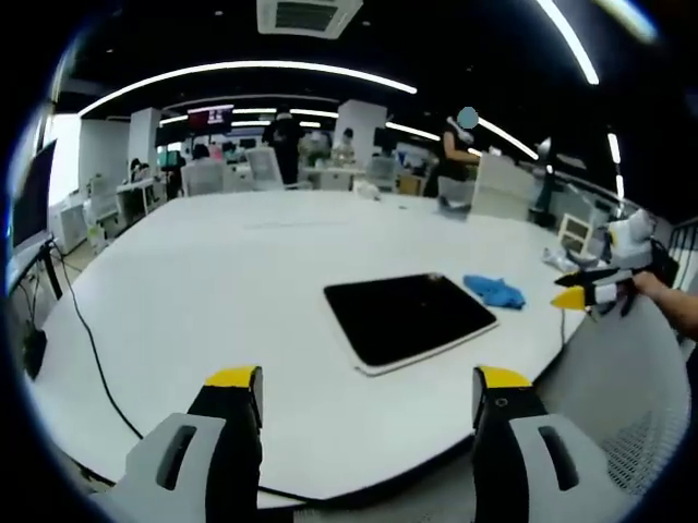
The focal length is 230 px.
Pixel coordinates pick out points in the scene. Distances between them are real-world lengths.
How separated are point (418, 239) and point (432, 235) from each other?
3.07 inches

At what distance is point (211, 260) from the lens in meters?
0.357

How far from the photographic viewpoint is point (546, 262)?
61.8cm

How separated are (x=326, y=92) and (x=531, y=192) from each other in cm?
465.1

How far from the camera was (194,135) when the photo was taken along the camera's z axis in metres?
1.877

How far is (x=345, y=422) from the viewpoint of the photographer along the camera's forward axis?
156 mm

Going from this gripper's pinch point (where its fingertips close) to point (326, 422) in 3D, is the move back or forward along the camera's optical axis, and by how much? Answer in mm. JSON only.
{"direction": "forward", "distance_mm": 29}

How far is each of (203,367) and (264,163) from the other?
6.233 feet

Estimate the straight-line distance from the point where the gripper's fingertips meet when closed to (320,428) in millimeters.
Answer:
86

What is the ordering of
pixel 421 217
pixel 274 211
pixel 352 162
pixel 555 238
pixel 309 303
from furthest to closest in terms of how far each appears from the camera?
pixel 352 162 → pixel 555 238 → pixel 421 217 → pixel 274 211 → pixel 309 303

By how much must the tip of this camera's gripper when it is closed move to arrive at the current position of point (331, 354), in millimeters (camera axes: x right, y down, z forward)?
(-30, 40, 99)

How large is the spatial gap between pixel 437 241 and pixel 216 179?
196.6 centimetres

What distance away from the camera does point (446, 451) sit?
0.432 ft

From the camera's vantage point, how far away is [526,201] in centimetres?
128.9

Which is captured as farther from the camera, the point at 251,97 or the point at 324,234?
the point at 251,97

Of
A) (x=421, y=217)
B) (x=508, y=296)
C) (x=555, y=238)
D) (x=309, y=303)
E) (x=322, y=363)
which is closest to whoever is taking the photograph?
(x=322, y=363)

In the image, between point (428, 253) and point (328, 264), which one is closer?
point (328, 264)

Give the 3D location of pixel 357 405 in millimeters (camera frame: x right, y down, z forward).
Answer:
(-5, 119, 172)

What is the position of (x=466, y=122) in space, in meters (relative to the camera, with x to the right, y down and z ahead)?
(0.833, -1.155, 1.458)

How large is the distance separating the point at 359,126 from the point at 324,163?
2373mm

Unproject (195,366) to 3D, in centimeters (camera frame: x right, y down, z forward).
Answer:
(-16.4, 9.9, 16.8)

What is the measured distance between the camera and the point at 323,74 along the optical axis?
131.12 inches

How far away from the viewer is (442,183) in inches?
60.05

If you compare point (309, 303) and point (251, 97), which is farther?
point (251, 97)

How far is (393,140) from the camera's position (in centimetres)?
379.1

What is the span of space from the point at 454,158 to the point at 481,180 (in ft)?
1.432

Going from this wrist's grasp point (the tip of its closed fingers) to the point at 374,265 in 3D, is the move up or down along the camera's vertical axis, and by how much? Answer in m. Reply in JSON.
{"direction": "up", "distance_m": 0.053}
